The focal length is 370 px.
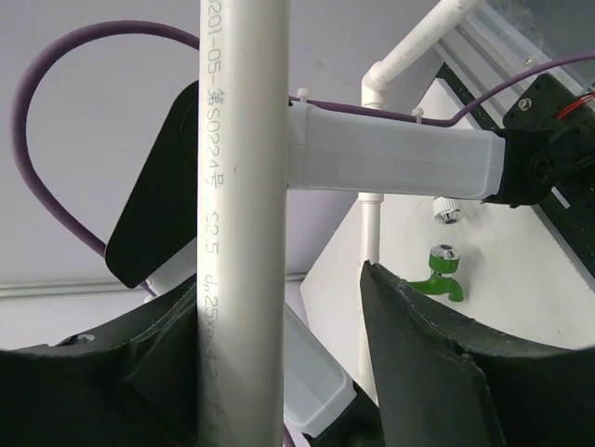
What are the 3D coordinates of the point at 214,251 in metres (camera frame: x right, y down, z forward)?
(-0.022, 0.006, 0.094)

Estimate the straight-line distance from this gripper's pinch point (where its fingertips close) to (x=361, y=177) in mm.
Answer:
113

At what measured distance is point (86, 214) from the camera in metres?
0.700

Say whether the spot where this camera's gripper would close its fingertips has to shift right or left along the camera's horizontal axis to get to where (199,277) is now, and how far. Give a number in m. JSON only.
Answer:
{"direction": "left", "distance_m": 0.026}

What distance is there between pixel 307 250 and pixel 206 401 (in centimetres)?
92.2

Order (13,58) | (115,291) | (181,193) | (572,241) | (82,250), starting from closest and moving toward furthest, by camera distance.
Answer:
(181,193) < (572,241) < (13,58) < (82,250) < (115,291)

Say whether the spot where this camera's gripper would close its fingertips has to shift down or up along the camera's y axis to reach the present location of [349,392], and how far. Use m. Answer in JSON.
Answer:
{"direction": "down", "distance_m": 0.107}

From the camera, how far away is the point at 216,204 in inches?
3.70

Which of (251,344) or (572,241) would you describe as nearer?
(251,344)

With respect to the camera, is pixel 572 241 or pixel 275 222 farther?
pixel 572 241

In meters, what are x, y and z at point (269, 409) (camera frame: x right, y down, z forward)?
(-0.008, 0.048, 0.096)

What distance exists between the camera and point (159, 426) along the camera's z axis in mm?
76

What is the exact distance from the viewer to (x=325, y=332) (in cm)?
93.4

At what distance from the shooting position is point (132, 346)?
0.066m

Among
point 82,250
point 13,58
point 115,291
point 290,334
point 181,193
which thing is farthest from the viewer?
point 115,291

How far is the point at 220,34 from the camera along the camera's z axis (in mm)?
93

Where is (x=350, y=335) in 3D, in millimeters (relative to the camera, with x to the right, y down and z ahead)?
(113, 239, 819)

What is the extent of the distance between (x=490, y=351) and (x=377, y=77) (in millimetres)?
430

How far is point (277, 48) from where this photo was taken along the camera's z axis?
0.315ft

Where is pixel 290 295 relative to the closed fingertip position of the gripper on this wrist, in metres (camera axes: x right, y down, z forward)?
(-0.028, 0.177, 0.924)

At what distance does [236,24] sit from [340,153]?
0.145 meters

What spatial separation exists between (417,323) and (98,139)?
24.49 inches

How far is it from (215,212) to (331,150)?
0.148 m

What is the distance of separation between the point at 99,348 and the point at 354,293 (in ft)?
2.518

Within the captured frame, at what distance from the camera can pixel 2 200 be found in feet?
2.081

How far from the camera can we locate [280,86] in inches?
3.84

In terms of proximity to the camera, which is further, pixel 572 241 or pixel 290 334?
pixel 572 241
